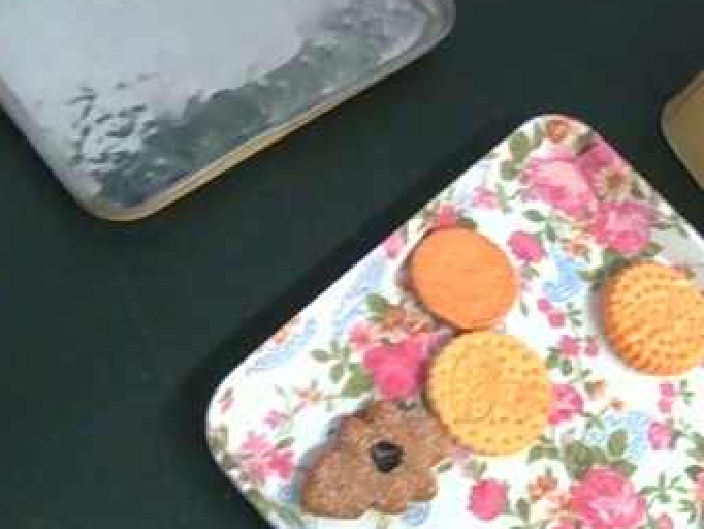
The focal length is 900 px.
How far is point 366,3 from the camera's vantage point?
397 mm

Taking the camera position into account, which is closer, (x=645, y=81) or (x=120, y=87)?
(x=120, y=87)

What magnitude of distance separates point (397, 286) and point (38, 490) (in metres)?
0.15

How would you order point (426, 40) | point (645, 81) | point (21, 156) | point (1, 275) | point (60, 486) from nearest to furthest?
point (60, 486), point (1, 275), point (21, 156), point (426, 40), point (645, 81)

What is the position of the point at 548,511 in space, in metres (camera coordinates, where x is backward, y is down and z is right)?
(-0.319, 0.090, 0.072)

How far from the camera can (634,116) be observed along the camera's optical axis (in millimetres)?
413

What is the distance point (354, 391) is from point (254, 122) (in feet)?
0.37

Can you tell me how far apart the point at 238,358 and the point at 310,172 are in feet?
0.27

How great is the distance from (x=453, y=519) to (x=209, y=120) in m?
0.18

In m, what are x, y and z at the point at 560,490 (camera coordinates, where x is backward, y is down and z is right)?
(-0.324, 0.084, 0.077)

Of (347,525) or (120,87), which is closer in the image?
(347,525)

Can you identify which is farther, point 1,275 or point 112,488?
point 1,275

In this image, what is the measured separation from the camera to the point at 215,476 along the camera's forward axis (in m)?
0.30

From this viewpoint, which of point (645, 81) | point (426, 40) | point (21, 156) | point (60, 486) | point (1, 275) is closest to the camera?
point (60, 486)

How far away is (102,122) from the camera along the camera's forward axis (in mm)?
345

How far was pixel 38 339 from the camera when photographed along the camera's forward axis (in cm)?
30.8

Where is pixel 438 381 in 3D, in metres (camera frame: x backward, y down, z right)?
(-0.324, 0.043, 0.032)

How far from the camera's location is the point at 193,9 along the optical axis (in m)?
0.38

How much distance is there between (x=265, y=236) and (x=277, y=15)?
101 mm

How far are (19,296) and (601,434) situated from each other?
0.715 feet

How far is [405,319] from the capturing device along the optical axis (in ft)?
1.11

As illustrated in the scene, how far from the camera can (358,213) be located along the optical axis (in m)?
0.36

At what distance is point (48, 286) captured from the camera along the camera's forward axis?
1.041 ft
